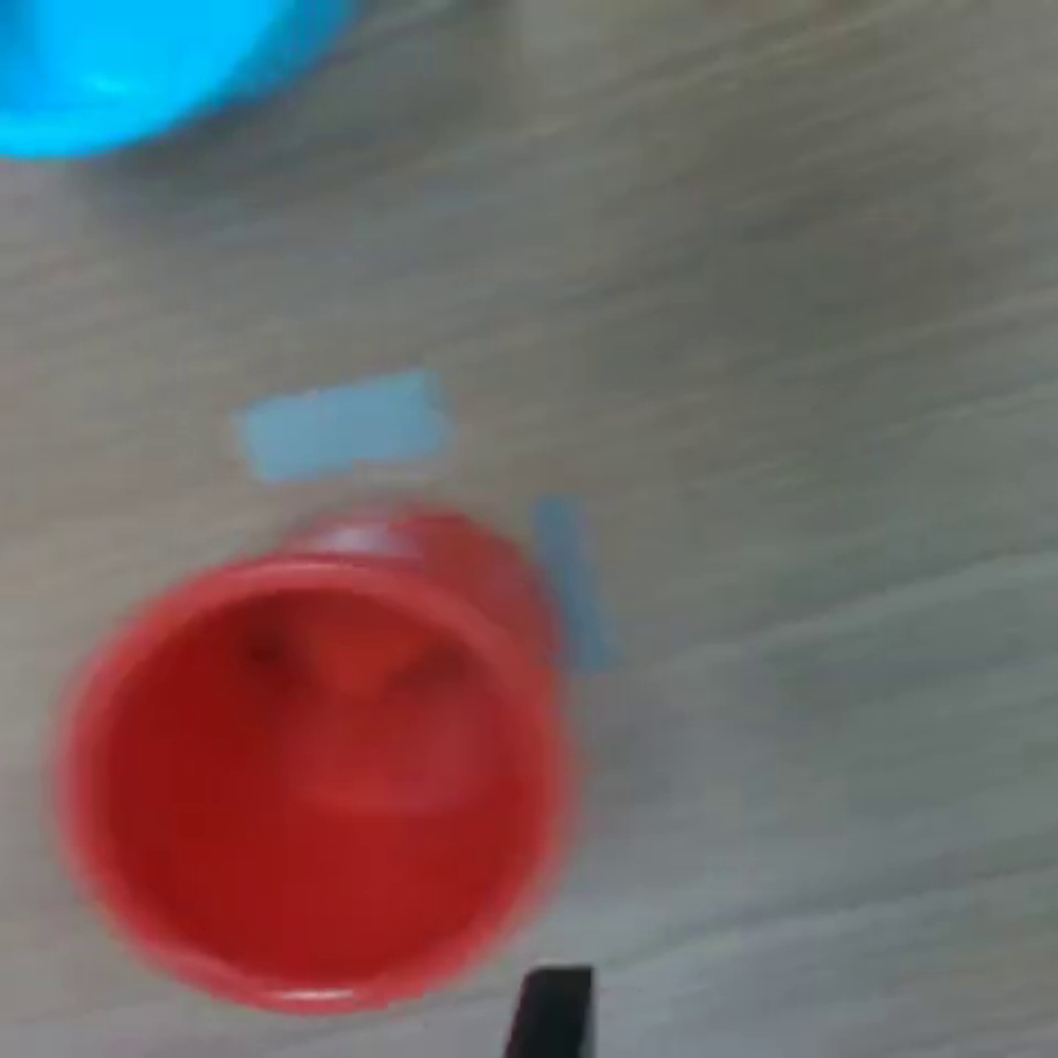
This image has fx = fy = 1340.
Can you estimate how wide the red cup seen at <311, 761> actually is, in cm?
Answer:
About 9.4 cm.
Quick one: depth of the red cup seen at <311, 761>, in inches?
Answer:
About 12.8 in.
